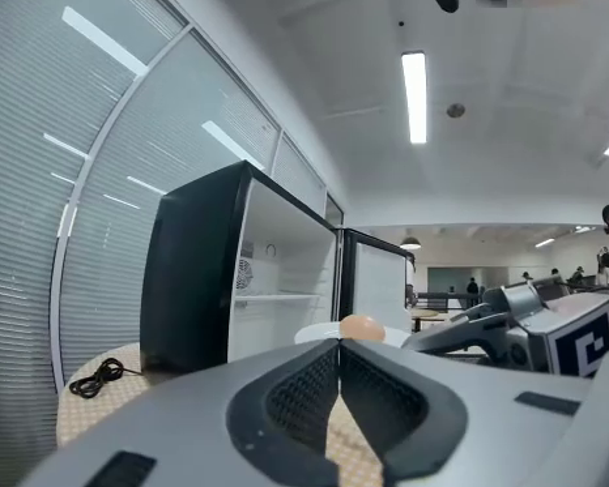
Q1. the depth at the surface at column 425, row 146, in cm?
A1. 285.7 cm

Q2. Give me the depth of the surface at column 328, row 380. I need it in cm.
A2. 9.1 cm

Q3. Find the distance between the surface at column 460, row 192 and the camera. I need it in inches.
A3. 104.3 in

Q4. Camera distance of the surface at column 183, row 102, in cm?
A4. 88.0 cm

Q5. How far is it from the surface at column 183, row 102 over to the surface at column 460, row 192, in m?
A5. 3.724 m

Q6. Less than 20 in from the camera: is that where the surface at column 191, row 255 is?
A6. Yes

